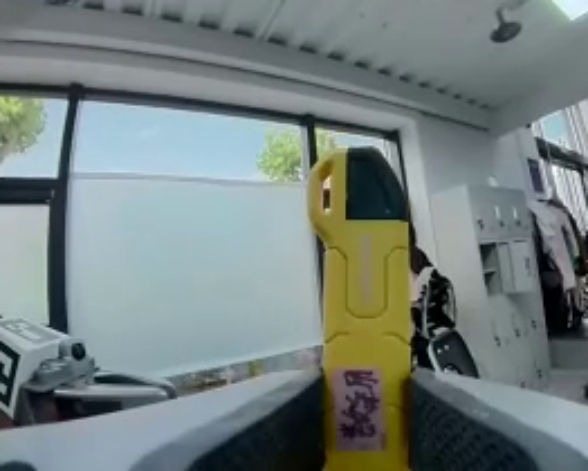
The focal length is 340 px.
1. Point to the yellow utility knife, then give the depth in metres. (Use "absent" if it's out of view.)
(355, 279), 0.10 meters
